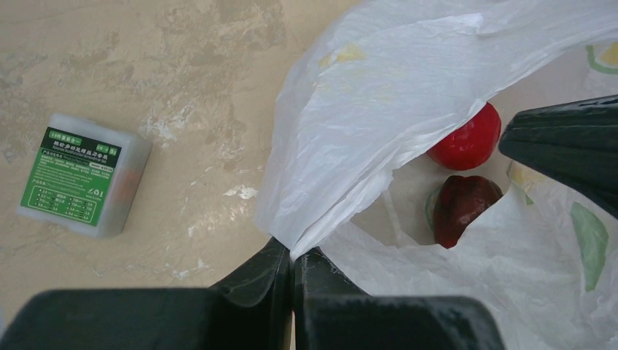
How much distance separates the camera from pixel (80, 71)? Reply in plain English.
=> The depth is 347mm.
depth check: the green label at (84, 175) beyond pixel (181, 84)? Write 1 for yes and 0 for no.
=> 0
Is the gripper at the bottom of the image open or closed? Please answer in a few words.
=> Closed, pinching the bag's edge.
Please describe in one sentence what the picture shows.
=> A black gripper pinches the edge of a white plastic bag with two red, rounded objects inside, while a small box with a printed label lies to the left on a beige surface.
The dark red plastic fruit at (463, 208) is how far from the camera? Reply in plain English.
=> Maybe 292mm.
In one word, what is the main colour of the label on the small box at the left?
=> Green
